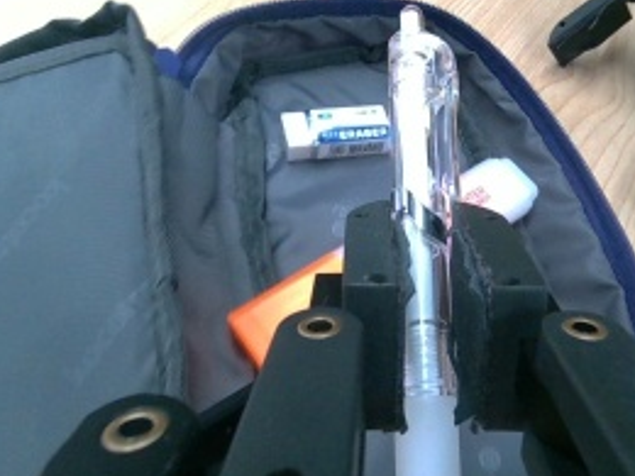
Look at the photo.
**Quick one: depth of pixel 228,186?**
0.208 metres

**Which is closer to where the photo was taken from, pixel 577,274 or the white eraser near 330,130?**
pixel 577,274

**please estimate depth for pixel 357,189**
0.209 metres

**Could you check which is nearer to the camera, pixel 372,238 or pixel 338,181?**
pixel 372,238

